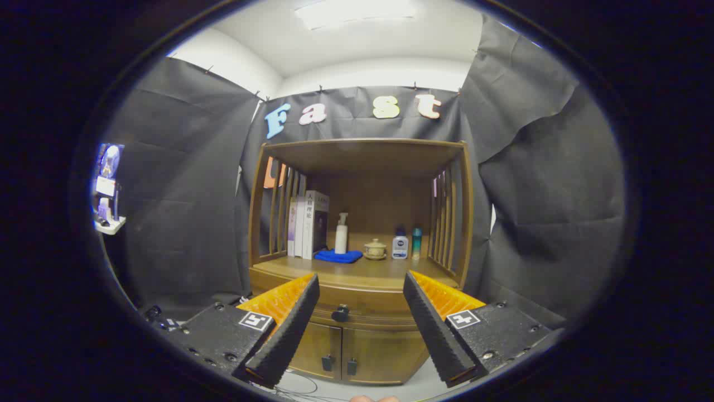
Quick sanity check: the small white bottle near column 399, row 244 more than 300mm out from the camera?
Yes
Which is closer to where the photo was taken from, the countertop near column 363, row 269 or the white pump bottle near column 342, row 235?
countertop
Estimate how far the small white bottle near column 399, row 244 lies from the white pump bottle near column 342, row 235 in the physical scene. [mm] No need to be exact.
225
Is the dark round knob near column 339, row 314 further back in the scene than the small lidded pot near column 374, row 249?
No
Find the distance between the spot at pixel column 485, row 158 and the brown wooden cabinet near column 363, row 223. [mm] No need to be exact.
830
